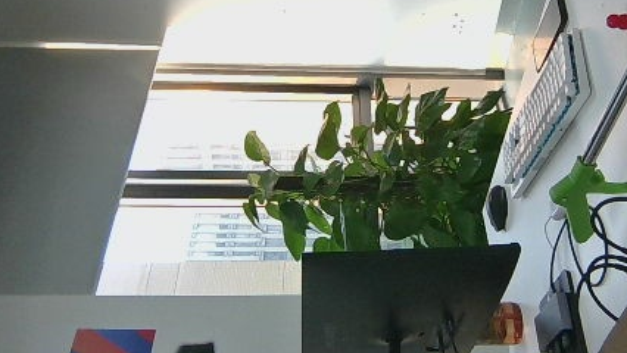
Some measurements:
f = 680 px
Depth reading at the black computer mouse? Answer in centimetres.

157.2 cm

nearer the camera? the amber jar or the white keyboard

the white keyboard

